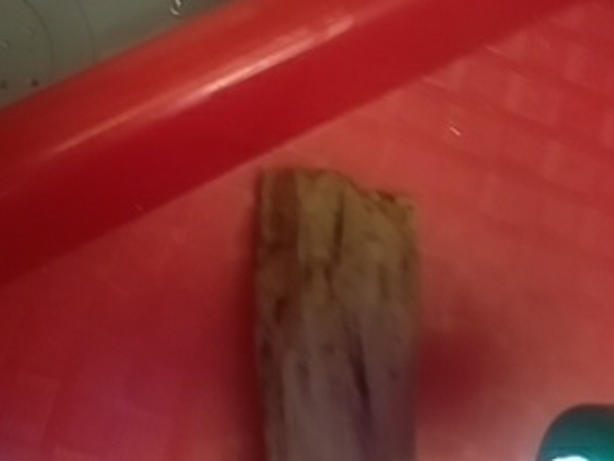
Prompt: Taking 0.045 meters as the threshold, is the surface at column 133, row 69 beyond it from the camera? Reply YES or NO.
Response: YES.

